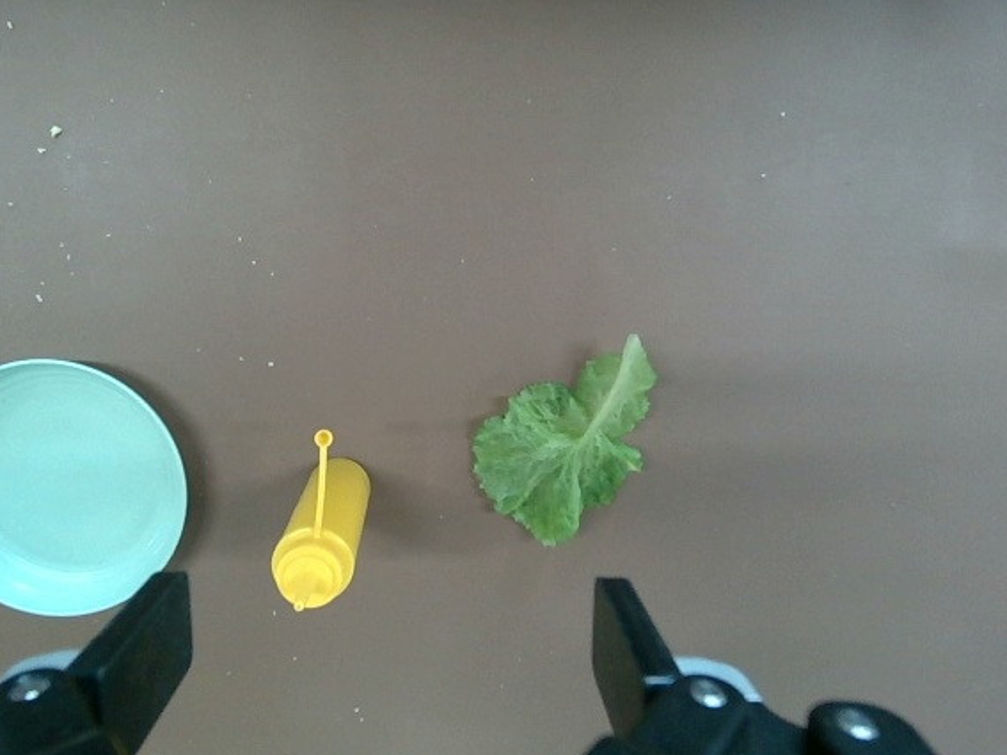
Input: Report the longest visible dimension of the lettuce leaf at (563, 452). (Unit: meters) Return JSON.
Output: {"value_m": 0.160}
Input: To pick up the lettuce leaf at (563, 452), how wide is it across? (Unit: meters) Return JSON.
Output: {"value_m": 0.108}
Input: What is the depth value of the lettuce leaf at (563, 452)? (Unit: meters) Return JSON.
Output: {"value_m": 0.519}
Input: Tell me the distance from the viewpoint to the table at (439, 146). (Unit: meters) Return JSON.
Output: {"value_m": 0.504}
